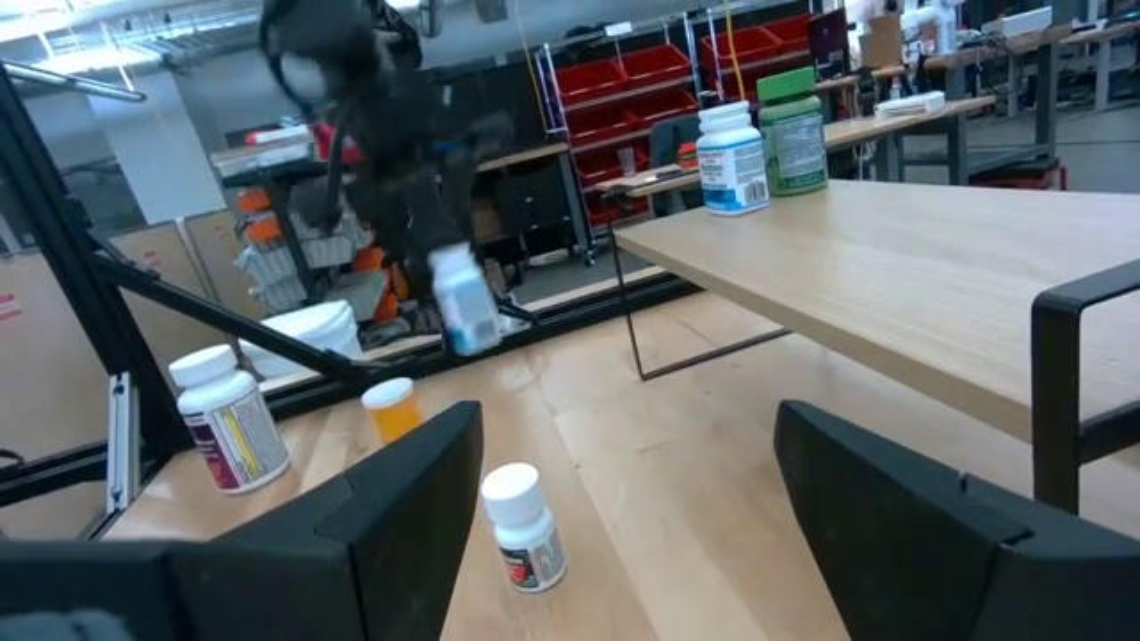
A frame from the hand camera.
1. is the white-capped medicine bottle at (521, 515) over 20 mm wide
Yes
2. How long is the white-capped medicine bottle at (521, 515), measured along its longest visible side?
72 mm
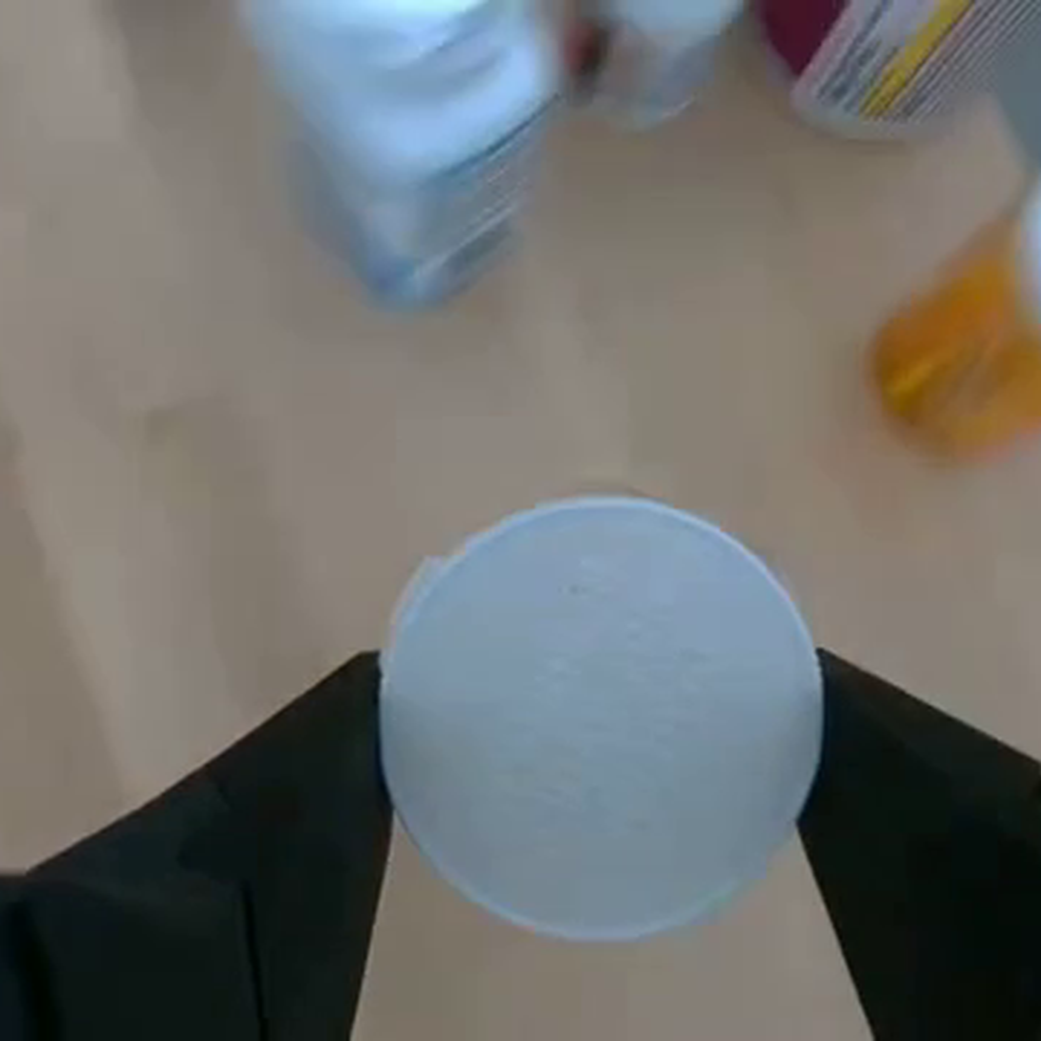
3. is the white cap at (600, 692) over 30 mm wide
Yes
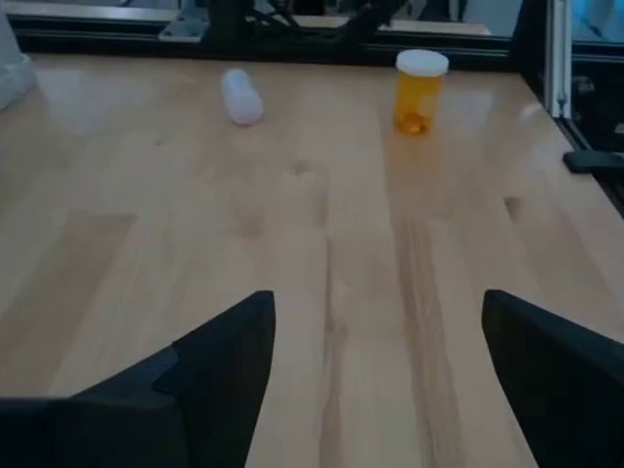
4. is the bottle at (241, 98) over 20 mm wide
Yes
